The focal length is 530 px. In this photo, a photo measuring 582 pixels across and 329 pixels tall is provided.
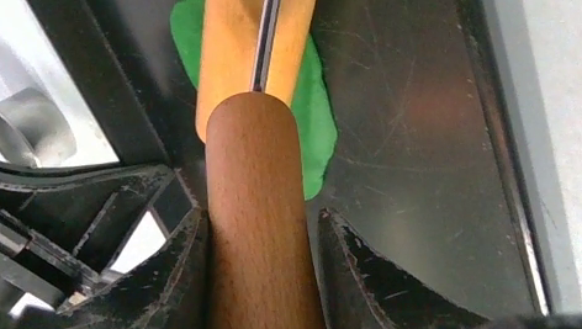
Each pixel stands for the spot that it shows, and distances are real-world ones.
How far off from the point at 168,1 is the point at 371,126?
0.111 m

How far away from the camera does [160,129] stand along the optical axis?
0.316 metres

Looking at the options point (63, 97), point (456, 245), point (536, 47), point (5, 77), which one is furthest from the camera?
point (5, 77)

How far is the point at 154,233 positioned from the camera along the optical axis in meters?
0.406

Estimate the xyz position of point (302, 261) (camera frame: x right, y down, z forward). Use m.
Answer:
(0.003, 0.022, 0.122)

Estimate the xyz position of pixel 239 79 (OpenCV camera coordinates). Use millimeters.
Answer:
(-19, -31, 193)

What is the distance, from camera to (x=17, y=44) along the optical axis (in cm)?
35.2

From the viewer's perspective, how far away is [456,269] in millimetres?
247

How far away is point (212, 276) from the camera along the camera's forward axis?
0.123m

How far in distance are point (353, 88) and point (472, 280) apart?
0.106m

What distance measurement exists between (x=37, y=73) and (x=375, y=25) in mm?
267

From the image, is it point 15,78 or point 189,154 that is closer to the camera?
point 189,154

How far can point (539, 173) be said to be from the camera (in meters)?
0.193

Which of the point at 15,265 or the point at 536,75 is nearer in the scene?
the point at 536,75

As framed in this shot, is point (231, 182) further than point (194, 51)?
No

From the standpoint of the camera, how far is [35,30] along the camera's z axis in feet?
1.073

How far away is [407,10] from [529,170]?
0.239 ft

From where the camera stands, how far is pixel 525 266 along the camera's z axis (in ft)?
0.731

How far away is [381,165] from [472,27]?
0.078 metres

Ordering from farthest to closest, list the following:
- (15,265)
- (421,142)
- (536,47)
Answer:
(15,265) > (421,142) > (536,47)

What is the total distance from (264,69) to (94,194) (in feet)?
0.589

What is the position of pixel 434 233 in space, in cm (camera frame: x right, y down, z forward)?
(6.4, 3.1, 24.1)

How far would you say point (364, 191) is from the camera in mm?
249
